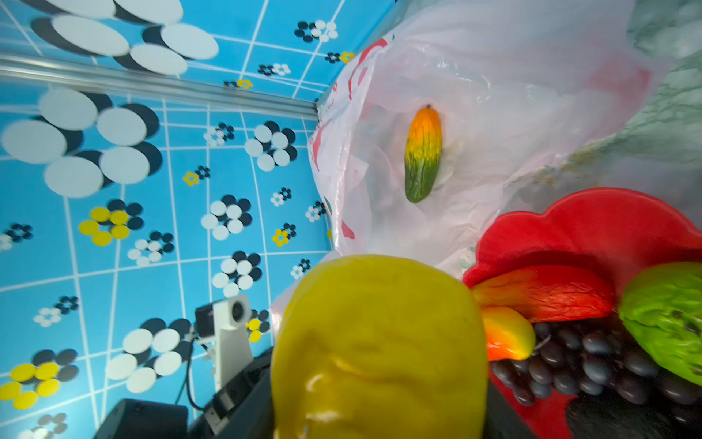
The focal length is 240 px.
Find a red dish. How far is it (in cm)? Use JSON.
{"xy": [610, 231], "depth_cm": 20.1}
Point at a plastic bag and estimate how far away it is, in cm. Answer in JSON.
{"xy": [535, 108], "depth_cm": 26.3}
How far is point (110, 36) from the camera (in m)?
0.457
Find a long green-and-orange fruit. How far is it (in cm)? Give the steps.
Pixel: (422, 150)
Edges: (405, 152), (440, 156)
Apparent size = √((440 - 405)² + (156 - 152)²) = 35 px
True size ≈ 4.8 cm
Distance from the camera = focal length × true size / apparent size = 240 × 4.8 / 35 = 32.9 cm
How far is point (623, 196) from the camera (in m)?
0.177
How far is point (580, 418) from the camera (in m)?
0.208
